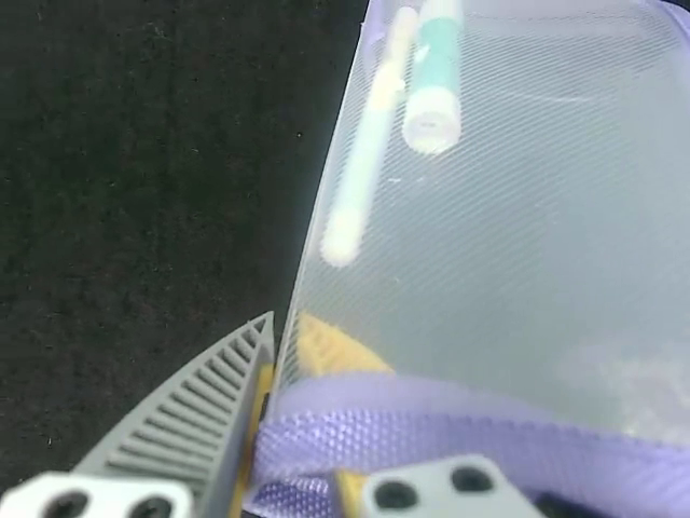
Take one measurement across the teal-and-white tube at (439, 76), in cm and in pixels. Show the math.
Actual span ≈ 1.7 cm
Edges: (413, 76), (459, 77)
Span in pixels = √((459 - 413)² + (77 - 76)²) = 46 px
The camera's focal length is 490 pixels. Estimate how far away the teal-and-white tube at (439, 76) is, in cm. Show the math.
Depth = focal length · actual span / span in pixels = 490 · 1.7 / 46 = 18.1 cm
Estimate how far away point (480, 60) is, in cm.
18.5
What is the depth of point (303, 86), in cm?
22.8
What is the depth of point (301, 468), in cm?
7.4
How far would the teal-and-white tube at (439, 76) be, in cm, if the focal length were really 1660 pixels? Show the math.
Depth = focal length · actual span / span in pixels = 1660 · 1.7 / 46 = 61.3 cm
